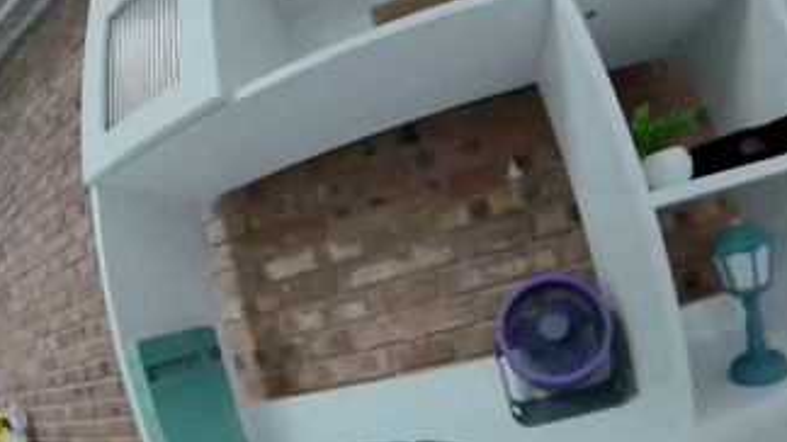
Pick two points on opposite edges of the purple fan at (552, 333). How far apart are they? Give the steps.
Actual size ≈ 14.7 cm
Edge pixels: (499, 333), (610, 333)
Size in the image = 610 − 499 = 111 px
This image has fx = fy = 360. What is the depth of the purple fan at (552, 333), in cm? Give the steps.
Depth = focal length × actual size / size in the image = 360 × 14.7 / 111 = 47.7 cm
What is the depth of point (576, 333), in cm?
45.4
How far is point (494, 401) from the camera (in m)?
0.568
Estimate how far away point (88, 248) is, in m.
0.849
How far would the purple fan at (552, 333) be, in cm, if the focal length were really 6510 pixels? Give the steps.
Depth = focal length × actual size / size in the image = 6510 × 14.7 / 111 = 862.1 cm
